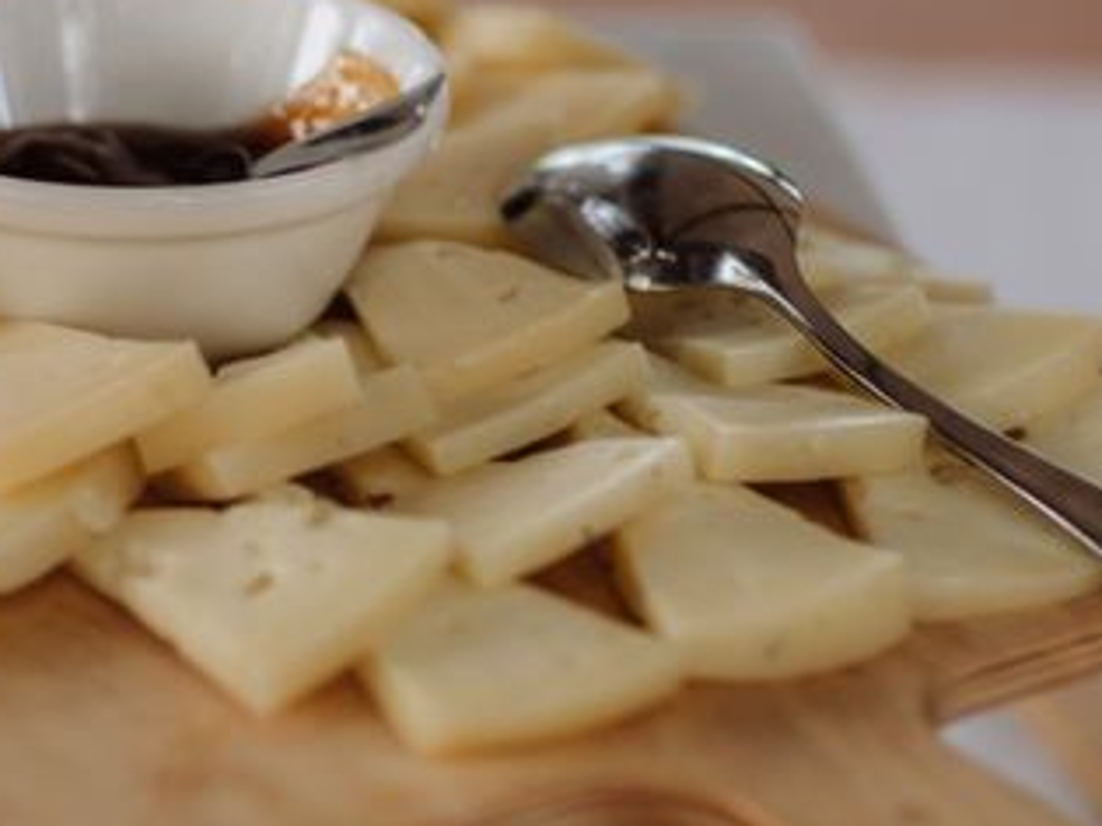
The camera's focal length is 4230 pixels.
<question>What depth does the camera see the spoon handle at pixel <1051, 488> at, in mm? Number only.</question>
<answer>585</answer>
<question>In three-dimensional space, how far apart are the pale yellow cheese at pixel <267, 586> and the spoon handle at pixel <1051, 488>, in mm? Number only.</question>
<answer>112</answer>
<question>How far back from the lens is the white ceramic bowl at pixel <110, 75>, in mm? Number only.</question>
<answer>675</answer>
